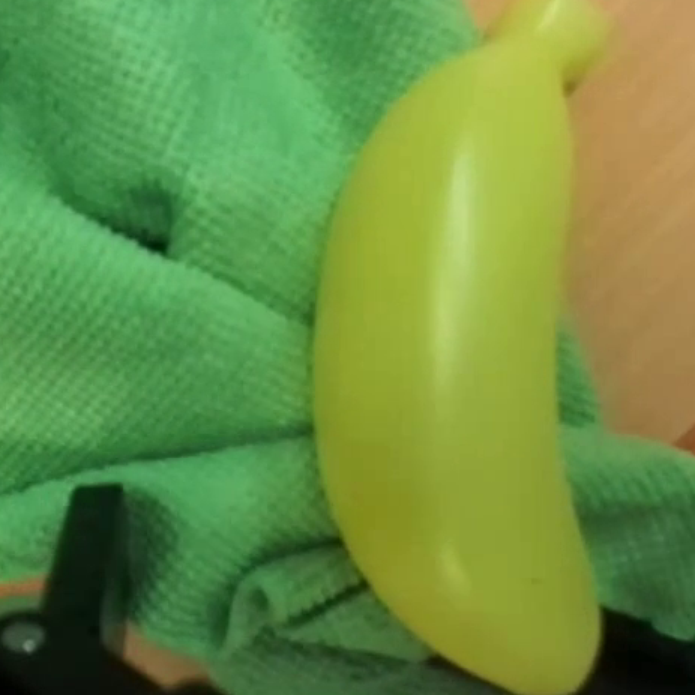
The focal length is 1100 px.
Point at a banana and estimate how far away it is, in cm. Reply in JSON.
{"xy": [454, 355], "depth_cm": 13.8}
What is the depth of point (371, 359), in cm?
14.4
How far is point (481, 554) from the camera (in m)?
0.141
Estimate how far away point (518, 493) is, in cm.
14.2
